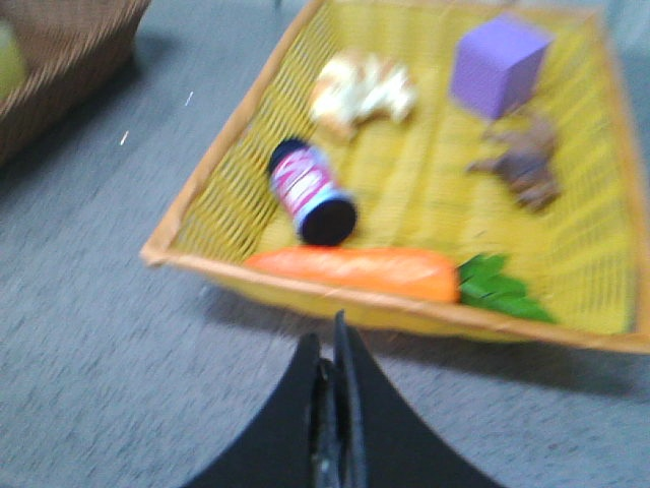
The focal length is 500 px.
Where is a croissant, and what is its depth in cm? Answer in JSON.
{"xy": [360, 85], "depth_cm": 46.1}
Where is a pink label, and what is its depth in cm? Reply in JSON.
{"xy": [301, 175], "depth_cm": 36.1}
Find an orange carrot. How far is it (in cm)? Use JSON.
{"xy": [416, 273], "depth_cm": 30.7}
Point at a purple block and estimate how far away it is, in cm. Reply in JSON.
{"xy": [500, 55], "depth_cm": 44.4}
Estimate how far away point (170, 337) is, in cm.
32.7
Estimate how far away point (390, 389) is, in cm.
8.5
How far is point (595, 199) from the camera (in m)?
0.356
